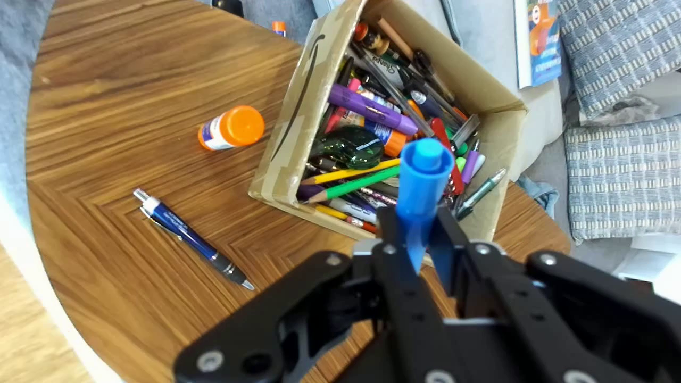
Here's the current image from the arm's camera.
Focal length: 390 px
The z-distance from the camera to the point at (636, 268) is 1786 millimetres.
Between the brown wooden rounded-triangle table at (90, 132) and the slim blue plastic marker at (423, 181), the lens is nearest to the slim blue plastic marker.
Ranking the point at (570, 131) and the open brown cardboard box at (291, 152) by depth, the farther comes out as the point at (570, 131).
